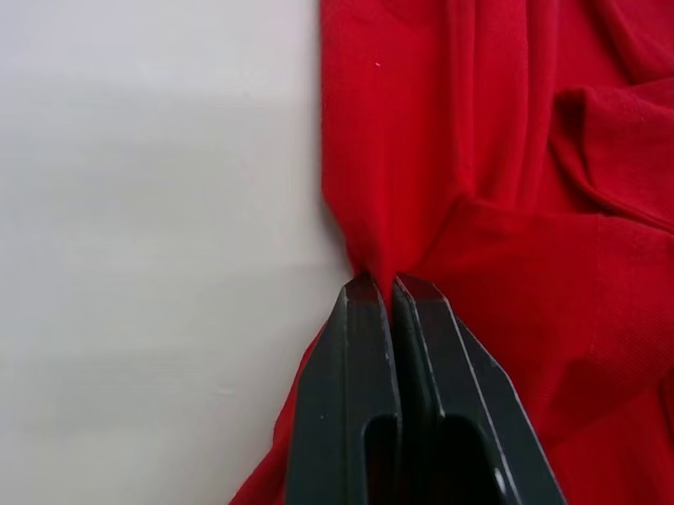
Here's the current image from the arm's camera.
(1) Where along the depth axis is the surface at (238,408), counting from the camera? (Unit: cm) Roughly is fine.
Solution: About 9 centimetres.
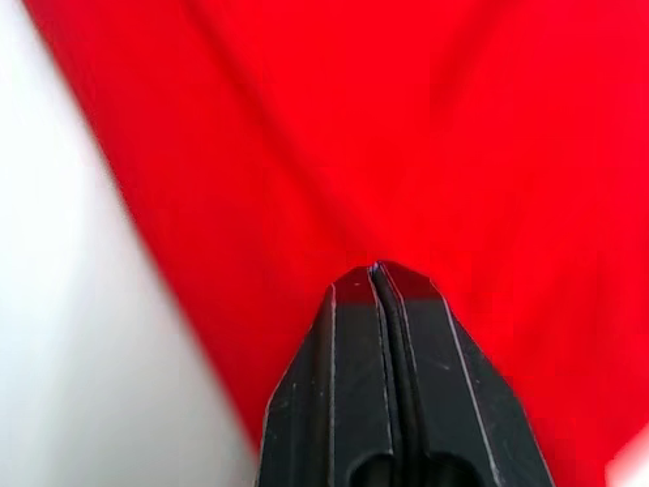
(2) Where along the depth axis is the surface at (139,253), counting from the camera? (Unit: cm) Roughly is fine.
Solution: About 12 centimetres.
